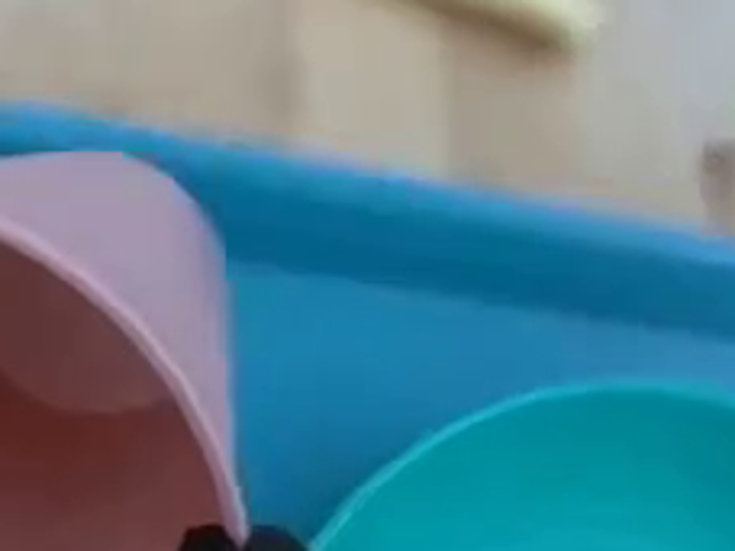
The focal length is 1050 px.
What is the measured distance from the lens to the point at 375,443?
251mm

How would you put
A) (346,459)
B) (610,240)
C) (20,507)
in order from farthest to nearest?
(610,240) > (346,459) > (20,507)

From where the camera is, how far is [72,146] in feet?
0.72

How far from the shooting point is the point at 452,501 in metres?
0.22

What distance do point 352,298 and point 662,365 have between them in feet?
0.31

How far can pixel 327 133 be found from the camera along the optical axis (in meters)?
0.29

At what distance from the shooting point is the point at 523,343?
0.29 metres

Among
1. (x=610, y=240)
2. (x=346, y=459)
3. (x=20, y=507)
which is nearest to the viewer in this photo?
(x=20, y=507)

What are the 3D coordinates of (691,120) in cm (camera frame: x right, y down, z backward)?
(9.9, -4.8, -36.8)

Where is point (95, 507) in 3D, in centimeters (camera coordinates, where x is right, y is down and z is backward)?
(-3.9, 3.3, -14.5)

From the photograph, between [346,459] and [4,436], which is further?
[346,459]

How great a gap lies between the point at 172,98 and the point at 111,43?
0.84 inches

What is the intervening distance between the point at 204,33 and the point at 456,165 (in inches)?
3.11

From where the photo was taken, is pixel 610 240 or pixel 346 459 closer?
pixel 346 459

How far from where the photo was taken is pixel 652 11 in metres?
0.39

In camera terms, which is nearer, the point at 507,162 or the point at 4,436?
the point at 4,436

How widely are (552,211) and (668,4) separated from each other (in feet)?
0.47

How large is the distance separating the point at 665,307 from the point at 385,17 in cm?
11.4

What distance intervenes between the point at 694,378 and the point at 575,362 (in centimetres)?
4.0

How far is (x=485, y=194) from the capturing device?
27.2cm

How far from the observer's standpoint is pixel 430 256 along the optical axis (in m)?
0.27

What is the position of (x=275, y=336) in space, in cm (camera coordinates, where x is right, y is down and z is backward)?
(-2.2, 1.5, -25.0)

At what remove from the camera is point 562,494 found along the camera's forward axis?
249 mm
